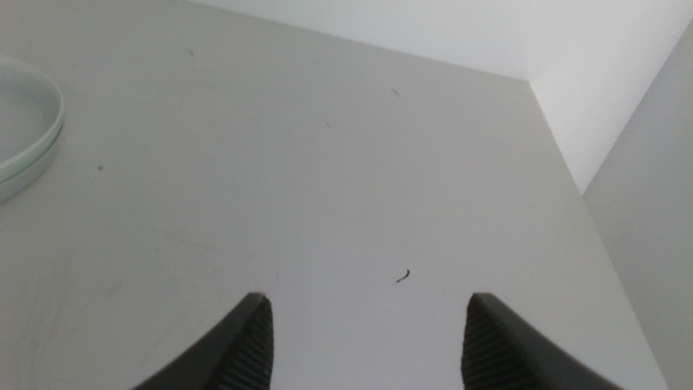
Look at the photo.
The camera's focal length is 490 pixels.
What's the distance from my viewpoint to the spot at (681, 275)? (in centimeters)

49.9 centimeters

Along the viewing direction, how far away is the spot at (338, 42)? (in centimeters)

59.1 centimeters

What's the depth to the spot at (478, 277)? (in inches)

12.7 inches

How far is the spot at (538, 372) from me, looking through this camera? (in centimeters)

8.0 centimeters

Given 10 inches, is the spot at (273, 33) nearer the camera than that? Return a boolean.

False

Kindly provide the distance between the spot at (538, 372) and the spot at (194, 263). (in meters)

0.242 meters

